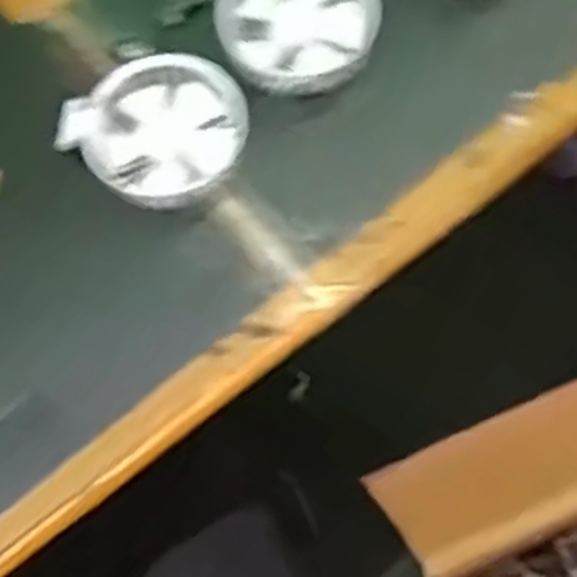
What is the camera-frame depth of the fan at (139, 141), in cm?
56.9
